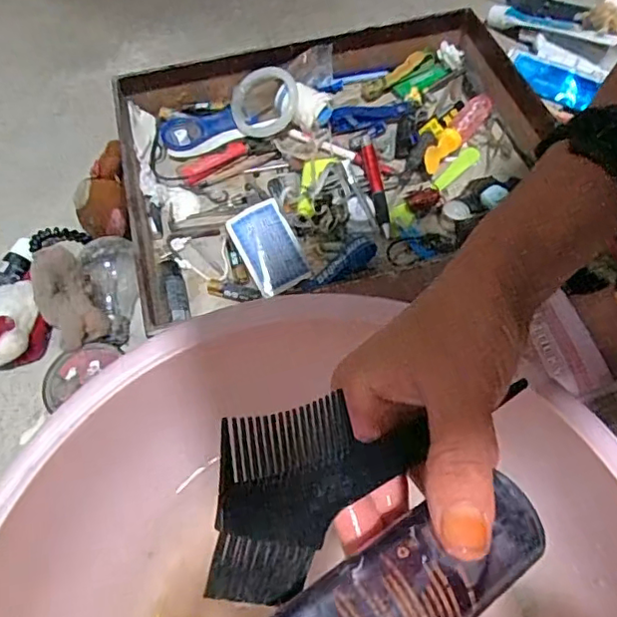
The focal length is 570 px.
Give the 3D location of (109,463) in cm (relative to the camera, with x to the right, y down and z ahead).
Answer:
(-13.1, 10.0, 38.9)

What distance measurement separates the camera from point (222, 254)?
0.549 meters

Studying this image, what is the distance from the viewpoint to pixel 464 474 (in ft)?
0.619

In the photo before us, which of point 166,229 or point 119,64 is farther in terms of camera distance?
point 119,64

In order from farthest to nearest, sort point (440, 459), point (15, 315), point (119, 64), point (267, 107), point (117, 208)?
point (119, 64) → point (267, 107) → point (117, 208) → point (15, 315) → point (440, 459)

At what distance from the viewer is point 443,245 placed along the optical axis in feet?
1.774

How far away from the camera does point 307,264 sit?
537 mm

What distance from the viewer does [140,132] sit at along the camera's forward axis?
599mm

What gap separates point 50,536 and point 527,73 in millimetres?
658

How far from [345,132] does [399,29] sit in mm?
145

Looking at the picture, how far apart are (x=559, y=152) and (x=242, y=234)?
0.331m

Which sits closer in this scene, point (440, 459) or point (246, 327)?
point (440, 459)

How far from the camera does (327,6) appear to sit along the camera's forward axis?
0.741m

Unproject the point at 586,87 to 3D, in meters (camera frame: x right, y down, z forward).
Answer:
(0.322, -0.256, 0.625)

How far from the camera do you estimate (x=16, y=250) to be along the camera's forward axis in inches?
21.09

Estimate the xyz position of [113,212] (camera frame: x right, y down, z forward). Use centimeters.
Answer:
(-18.0, -8.9, 52.0)

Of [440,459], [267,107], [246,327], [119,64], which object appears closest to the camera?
[440,459]

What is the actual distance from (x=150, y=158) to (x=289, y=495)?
0.483 meters

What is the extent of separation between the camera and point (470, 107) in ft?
2.006

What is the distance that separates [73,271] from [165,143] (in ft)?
0.795

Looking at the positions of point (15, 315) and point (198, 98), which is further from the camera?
point (198, 98)

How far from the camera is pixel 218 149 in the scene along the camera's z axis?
0.608 m

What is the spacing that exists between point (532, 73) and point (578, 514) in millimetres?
509
